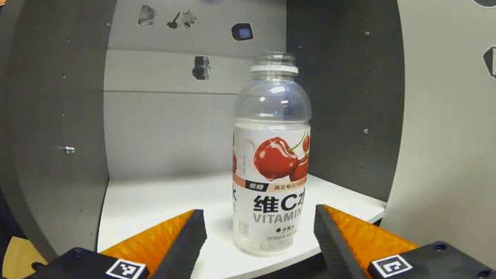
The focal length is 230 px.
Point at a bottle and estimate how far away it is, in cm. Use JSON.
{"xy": [271, 141], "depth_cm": 16.8}
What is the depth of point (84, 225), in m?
0.133
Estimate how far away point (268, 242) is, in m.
0.176
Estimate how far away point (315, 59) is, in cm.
41.4
